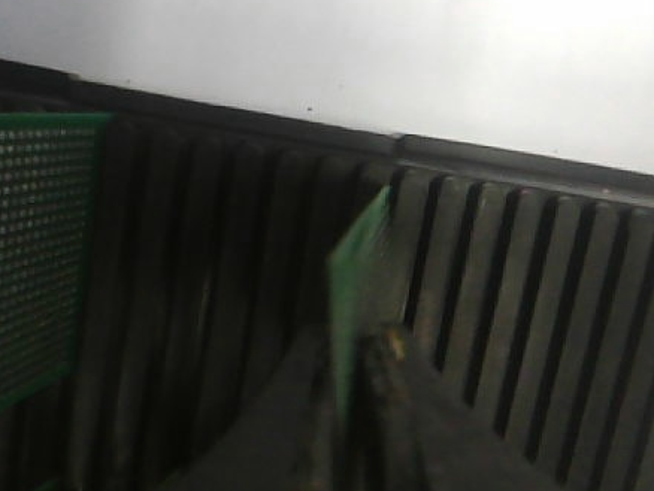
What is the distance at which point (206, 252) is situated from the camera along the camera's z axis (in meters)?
0.168

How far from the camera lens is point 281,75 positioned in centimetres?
19.6

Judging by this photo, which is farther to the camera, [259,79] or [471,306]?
[259,79]

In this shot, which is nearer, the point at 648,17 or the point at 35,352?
the point at 35,352

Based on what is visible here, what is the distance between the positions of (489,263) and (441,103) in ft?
0.170

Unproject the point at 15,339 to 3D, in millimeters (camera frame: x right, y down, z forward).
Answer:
(-62, 19, 149)

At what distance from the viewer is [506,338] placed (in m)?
0.176

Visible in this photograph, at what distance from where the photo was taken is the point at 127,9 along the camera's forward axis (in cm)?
19.1

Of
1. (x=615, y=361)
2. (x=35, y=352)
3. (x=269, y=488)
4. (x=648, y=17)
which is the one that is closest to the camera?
(x=269, y=488)

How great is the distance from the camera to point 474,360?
0.178 m

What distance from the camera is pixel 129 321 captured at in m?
0.170

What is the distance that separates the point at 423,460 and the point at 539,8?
157 millimetres

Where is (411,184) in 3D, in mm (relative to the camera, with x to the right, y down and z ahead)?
(19, -14, 167)

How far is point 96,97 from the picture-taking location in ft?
0.606

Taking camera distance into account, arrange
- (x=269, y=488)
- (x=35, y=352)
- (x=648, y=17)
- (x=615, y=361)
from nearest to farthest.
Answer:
(x=269, y=488)
(x=35, y=352)
(x=615, y=361)
(x=648, y=17)

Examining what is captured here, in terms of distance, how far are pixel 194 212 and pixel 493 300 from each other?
0.073 meters

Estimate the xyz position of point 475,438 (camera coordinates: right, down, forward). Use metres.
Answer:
(0.017, 0.022, 0.085)

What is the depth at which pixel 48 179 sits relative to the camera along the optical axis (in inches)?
5.83

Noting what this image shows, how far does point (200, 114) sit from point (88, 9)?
0.133ft

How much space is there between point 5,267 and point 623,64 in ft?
0.543

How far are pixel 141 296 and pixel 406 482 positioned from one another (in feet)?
0.338

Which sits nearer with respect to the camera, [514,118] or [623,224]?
[623,224]

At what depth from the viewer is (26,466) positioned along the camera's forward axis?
176 millimetres
